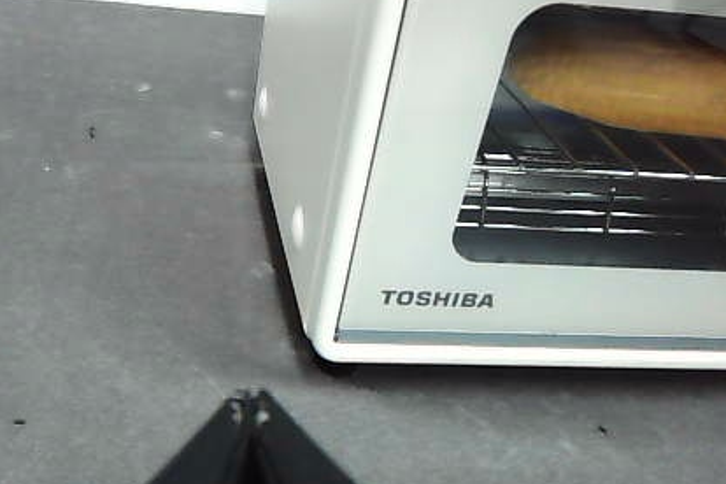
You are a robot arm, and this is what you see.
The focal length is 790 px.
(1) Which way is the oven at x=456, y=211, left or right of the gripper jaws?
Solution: right
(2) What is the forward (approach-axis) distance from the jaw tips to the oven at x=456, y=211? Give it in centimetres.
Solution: 14.1
